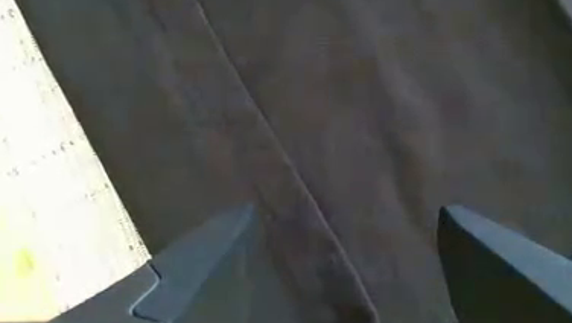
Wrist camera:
What's the camera depth reading for the napkin seen at 259,63?
A. 10 inches
B. 7 inches
C. 5 inches
-> B
My fingers vs the napkin seen at 259,63: how far apart, left to right?
A. 1 inch right
B. 1 inch left
-> B
